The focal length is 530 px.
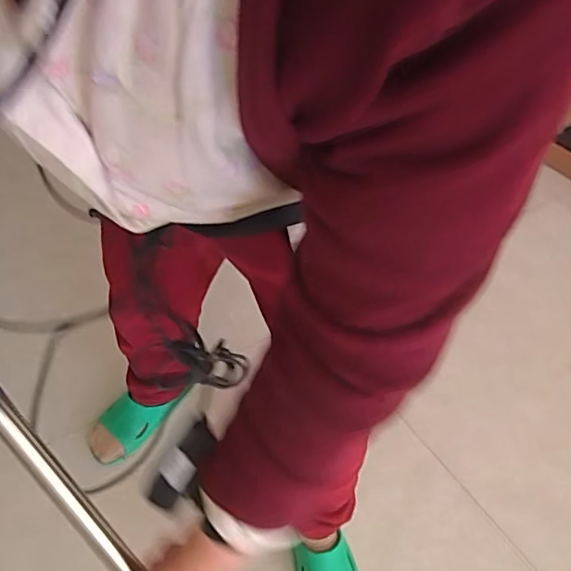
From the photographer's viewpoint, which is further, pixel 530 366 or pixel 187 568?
pixel 530 366

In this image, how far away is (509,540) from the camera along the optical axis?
3.235ft

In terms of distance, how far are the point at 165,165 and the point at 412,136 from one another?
0.126 metres

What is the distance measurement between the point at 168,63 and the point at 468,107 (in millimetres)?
113

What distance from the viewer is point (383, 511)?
0.993 m

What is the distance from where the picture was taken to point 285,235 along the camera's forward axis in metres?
0.575

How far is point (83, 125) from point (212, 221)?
0.110 m

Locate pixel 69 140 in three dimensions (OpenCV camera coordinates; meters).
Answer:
(-0.107, -0.072, 0.265)

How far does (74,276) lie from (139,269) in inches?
43.90

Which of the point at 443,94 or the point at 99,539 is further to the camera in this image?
the point at 99,539

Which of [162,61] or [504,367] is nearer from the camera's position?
[162,61]

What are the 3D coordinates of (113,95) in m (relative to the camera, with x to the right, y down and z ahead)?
(-0.075, -0.083, 0.234)

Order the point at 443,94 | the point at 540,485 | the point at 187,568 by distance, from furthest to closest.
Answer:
the point at 540,485 → the point at 187,568 → the point at 443,94

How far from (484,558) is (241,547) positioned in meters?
0.752

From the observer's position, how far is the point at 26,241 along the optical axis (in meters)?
1.427

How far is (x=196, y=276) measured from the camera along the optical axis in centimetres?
72.5

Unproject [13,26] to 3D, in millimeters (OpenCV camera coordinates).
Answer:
(-115, -109, 225)

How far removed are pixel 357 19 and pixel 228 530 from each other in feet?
1.091

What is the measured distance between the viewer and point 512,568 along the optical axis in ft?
3.096

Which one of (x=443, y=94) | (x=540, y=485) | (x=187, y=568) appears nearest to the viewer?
(x=443, y=94)

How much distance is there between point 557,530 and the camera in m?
1.018

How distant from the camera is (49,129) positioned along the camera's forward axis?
259 millimetres

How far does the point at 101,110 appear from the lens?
0.816 feet
